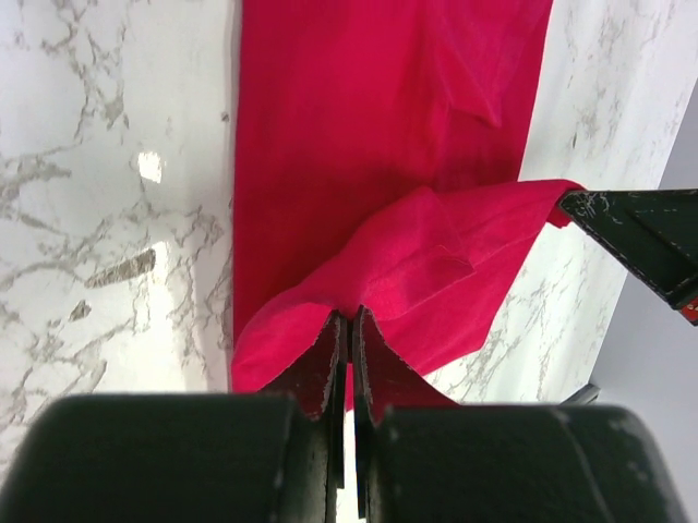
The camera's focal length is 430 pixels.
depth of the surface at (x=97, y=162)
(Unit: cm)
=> 14.6 centimeters.
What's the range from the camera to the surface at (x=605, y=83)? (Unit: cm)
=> 36.0 centimeters.
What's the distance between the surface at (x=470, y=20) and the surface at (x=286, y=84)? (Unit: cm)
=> 11.8 centimeters.
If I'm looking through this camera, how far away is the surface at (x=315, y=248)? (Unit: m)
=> 0.212 meters.
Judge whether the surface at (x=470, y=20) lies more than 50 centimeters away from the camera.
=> No.
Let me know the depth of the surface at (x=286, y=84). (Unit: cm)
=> 17.6 centimeters.
